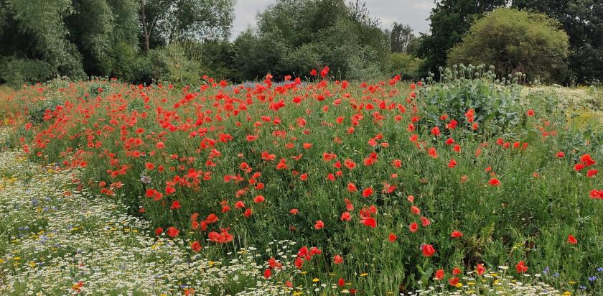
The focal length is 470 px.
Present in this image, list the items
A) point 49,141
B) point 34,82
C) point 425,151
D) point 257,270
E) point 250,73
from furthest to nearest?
point 250,73, point 34,82, point 49,141, point 425,151, point 257,270

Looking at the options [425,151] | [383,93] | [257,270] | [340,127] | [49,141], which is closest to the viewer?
[257,270]

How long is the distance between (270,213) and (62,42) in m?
26.7

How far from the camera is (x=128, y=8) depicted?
31.0m

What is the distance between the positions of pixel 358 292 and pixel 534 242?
139 centimetres

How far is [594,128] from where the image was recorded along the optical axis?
5.27 metres

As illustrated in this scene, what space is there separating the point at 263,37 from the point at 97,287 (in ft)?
94.0

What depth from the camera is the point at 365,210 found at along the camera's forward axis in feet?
11.4

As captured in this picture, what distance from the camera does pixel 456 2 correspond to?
38.0 metres

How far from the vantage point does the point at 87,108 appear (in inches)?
377

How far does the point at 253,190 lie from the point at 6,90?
19.6 m

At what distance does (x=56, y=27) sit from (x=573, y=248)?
28.4 meters

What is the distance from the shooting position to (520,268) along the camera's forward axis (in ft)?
10.2

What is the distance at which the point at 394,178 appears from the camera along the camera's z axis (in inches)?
168

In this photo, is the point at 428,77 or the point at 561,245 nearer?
the point at 561,245

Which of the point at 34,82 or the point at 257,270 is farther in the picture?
the point at 34,82

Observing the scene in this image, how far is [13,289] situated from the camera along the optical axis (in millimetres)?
3352

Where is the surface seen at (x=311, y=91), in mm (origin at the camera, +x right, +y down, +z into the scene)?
(152, -825, 6867)

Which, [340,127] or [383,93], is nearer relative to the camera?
[340,127]

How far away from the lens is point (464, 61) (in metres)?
27.9

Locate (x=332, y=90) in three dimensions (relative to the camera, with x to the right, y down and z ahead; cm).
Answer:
(45, -85, 691)

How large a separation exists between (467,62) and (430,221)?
26304 mm

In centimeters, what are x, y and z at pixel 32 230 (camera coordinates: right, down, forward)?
(-298, 91, 520)
